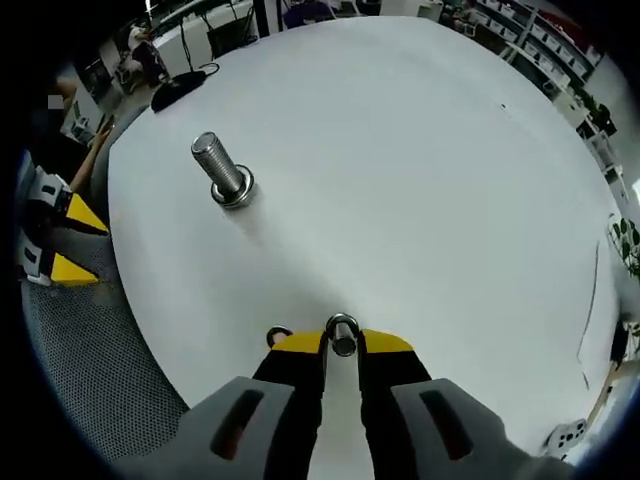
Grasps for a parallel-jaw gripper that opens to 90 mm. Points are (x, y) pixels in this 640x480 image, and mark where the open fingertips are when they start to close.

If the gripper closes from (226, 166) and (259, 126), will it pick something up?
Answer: No

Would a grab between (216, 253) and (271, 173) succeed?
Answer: No

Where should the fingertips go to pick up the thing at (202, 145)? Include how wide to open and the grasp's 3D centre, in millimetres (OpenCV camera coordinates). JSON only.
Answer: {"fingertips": [[199, 189], [244, 152]], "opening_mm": 42, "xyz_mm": [-77, -48, 127]}

